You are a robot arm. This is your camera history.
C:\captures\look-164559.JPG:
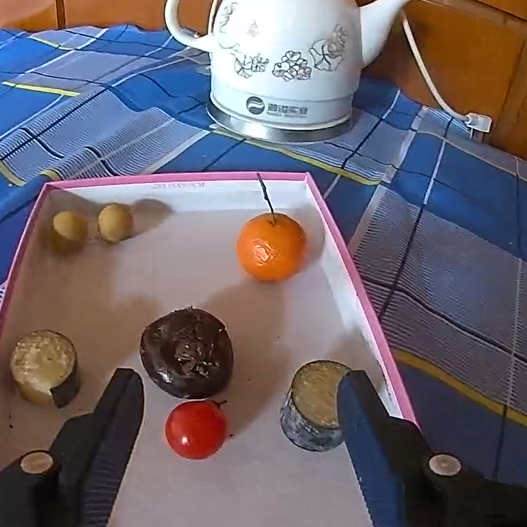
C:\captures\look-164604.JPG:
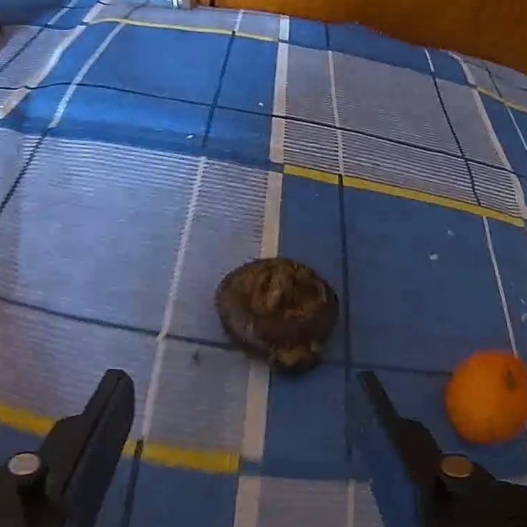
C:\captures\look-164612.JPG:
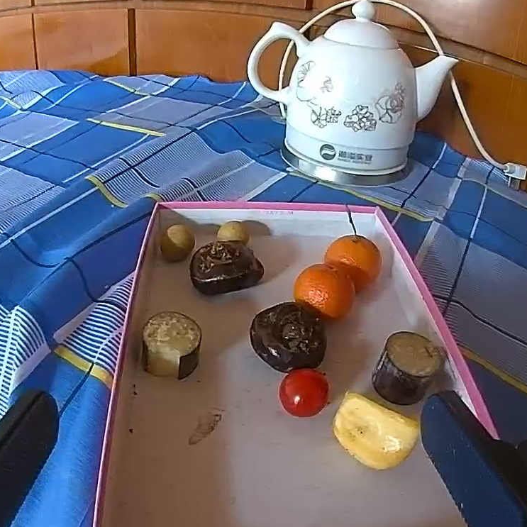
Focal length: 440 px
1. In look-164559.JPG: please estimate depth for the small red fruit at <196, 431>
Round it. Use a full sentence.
The camera depth at the small red fruit at <196, 431> is 7 inches.
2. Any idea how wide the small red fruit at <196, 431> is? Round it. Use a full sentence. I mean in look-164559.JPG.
The real-world width of the small red fruit at <196, 431> is close to 1 inch.
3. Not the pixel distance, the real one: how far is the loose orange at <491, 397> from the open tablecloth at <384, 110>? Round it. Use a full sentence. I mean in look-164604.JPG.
The actual distance between the loose orange at <491, 397> and the open tablecloth at <384, 110> is close to 8 inches.
